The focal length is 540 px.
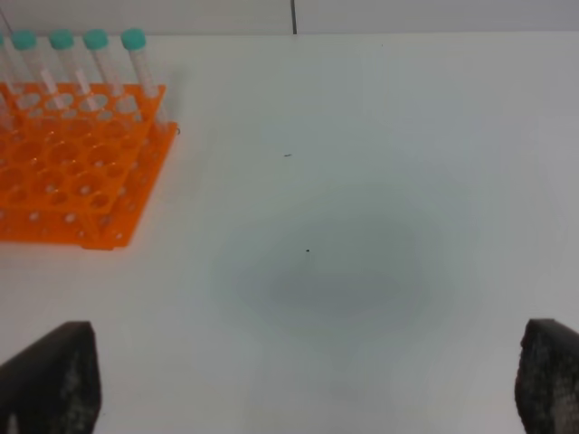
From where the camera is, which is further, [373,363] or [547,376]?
[373,363]

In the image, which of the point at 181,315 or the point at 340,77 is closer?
the point at 181,315

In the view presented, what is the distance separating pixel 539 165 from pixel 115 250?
15.54 inches

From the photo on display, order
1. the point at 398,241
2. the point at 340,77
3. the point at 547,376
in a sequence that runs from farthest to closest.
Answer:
1. the point at 340,77
2. the point at 398,241
3. the point at 547,376

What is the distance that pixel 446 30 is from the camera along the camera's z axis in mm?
671

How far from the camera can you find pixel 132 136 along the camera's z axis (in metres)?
0.50

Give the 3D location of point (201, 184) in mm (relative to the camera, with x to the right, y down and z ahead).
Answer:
(-83, -34, 525)

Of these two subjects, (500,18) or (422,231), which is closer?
(422,231)

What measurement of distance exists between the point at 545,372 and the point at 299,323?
0.32 meters

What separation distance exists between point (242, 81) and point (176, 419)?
0.40m

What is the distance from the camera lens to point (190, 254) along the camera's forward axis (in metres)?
0.47

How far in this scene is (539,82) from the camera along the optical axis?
0.60 meters

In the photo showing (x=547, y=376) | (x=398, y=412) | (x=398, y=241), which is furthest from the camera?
(x=398, y=241)

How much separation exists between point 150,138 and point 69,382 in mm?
457

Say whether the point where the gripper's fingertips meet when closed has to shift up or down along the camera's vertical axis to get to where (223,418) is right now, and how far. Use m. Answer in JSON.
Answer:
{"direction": "down", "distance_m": 0.104}

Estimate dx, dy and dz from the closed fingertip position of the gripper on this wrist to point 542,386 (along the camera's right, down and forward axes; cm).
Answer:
(4.6, 0.3, -0.9)

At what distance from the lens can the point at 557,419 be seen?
10.5cm

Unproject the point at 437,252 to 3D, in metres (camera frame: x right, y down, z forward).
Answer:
(0.124, 0.027, 0.454)

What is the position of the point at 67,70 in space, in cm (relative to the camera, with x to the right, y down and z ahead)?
(-20.5, -14.0, 51.1)

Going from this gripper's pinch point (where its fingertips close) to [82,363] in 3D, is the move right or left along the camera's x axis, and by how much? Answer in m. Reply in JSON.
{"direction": "left", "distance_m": 0.045}

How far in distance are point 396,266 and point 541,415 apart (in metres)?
0.34

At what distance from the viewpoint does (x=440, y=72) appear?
2.039 feet

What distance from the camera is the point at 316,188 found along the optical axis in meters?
0.51

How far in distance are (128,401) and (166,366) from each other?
0.03 meters

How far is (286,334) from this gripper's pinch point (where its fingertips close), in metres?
0.30

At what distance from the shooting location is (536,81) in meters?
0.60

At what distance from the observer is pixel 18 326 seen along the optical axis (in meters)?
0.43
